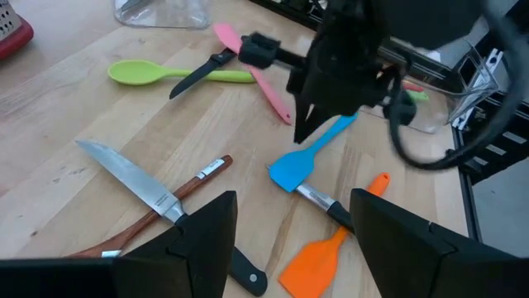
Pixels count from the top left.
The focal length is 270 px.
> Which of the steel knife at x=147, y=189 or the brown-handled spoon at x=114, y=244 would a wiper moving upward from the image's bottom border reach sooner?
the brown-handled spoon
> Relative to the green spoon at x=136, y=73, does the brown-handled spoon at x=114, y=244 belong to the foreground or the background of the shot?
the foreground
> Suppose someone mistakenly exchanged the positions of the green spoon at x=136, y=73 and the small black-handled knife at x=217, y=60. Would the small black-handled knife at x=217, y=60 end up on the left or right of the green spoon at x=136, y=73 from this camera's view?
left
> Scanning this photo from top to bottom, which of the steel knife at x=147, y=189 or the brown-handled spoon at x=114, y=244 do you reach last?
the brown-handled spoon
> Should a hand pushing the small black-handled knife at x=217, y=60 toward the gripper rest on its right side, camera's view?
no
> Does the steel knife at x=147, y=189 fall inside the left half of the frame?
yes
